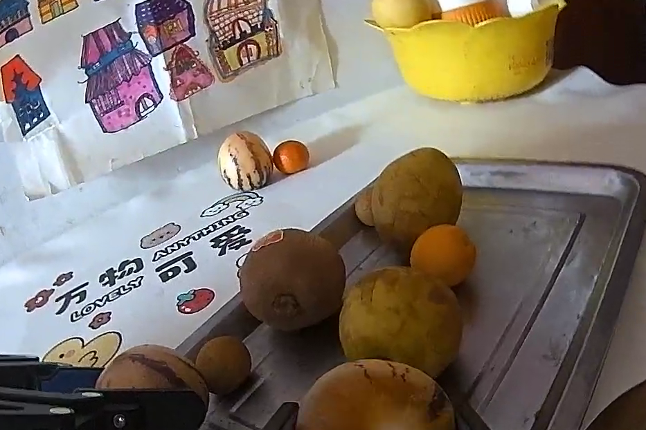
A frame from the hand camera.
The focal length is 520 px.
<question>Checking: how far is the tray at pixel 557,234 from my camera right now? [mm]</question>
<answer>That's 290 millimeters.</answer>
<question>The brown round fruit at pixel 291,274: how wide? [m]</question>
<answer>About 0.055 meters across.</answer>
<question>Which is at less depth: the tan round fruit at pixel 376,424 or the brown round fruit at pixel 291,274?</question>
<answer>The tan round fruit is in front.</answer>
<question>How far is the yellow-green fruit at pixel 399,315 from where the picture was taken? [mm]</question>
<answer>Close to 197 millimeters.</answer>
